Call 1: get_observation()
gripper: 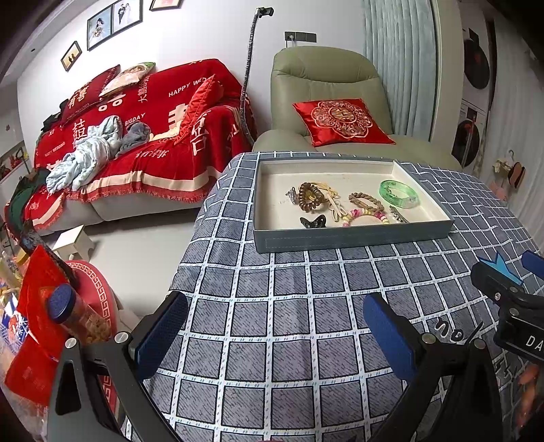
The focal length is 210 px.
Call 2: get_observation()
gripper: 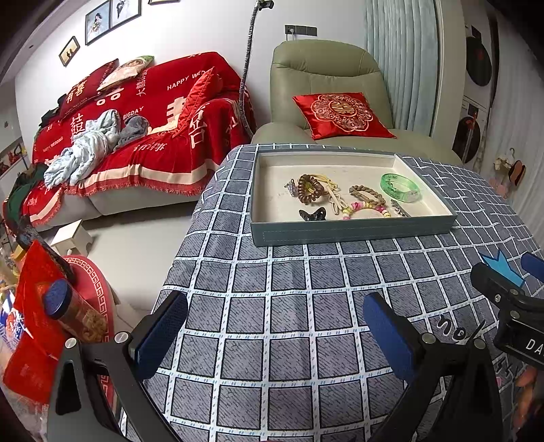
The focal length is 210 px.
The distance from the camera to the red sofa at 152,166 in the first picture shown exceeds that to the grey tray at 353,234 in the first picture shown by 62.7 centimetres.
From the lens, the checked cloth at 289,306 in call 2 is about 18.4 centimetres away.
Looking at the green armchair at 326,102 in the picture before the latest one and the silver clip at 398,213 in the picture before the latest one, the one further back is the green armchair.
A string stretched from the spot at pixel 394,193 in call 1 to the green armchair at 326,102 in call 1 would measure 86.7 centimetres.
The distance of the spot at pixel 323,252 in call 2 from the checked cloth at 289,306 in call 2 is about 7.5 centimetres.
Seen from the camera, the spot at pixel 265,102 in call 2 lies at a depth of 139.8 centimetres.
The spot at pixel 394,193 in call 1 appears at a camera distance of 33.7 centimetres.
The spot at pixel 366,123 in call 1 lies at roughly 86.9 centimetres from the camera.
